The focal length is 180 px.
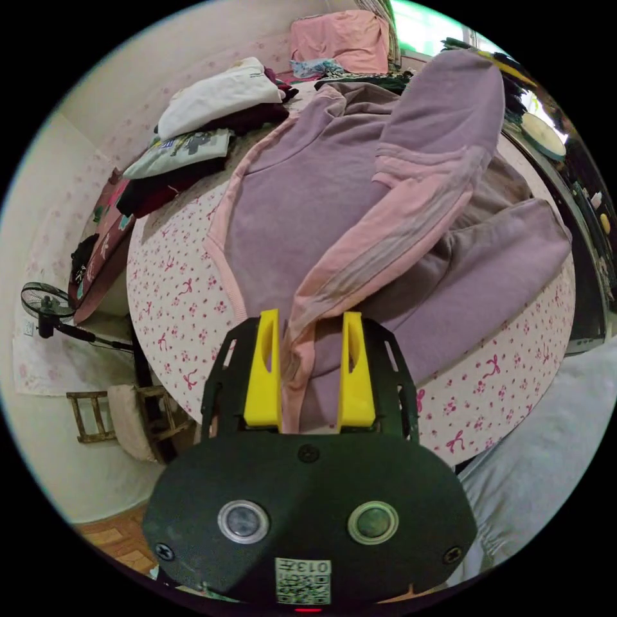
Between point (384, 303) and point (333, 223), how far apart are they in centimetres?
11.6

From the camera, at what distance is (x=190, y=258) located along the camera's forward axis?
24.7 cm

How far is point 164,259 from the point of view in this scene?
0.264 meters

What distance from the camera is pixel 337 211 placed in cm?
20.8

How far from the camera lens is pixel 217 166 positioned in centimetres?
25.4

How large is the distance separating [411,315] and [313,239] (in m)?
0.137

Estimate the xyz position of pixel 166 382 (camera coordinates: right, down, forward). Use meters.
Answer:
(-0.225, 0.111, 0.215)

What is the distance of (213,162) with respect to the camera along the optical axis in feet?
0.802

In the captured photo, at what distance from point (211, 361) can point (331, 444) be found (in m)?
0.208

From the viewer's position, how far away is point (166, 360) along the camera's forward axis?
0.221 meters

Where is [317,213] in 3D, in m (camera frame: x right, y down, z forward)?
(0.010, -0.126, 0.212)

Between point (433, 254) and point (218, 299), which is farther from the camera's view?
point (218, 299)

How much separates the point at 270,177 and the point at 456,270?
0.282 m

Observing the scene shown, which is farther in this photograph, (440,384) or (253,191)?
(253,191)

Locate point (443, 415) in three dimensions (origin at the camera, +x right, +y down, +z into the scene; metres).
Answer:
(0.145, 0.113, 0.144)

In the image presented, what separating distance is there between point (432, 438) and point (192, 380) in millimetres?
307

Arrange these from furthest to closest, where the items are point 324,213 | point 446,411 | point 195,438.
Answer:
point 195,438 → point 324,213 → point 446,411

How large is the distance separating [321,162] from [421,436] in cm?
39.4

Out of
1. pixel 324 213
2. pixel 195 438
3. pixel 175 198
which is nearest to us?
pixel 324 213

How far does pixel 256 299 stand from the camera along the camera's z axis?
0.202 metres

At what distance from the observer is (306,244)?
204mm

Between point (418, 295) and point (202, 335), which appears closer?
point (418, 295)

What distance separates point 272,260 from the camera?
0.208m
